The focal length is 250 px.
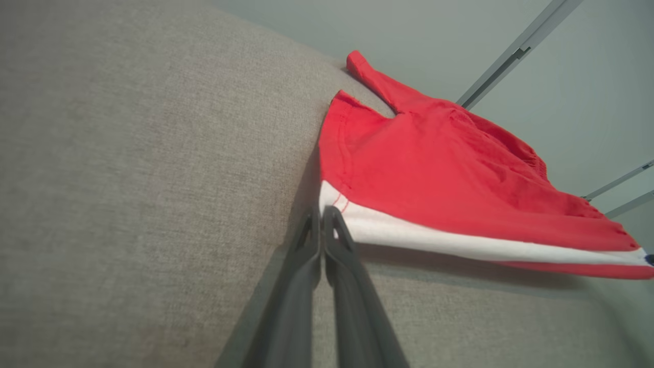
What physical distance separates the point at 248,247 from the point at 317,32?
1.785 feet

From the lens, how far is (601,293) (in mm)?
242

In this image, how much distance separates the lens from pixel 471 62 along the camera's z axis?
62.4cm

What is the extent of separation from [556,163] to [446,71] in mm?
739

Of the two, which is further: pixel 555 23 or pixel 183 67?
pixel 555 23

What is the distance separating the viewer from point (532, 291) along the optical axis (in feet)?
0.635

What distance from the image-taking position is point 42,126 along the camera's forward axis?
105mm

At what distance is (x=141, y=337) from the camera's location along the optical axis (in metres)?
0.083

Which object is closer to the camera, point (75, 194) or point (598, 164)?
point (75, 194)

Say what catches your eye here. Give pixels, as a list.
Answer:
- garment [449,174]

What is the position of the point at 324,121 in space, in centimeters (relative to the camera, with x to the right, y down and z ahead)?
(0.0, -4.1, 19.0)

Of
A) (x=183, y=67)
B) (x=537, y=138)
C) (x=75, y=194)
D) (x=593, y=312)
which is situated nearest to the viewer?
(x=75, y=194)

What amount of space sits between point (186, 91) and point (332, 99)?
11.2 centimetres

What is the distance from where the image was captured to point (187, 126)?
139 mm

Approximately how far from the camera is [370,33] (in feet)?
1.796

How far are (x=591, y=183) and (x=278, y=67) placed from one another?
1557mm

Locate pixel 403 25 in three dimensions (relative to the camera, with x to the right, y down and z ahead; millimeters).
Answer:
(173, -328, 540)

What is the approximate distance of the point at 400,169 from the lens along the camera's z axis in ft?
0.622
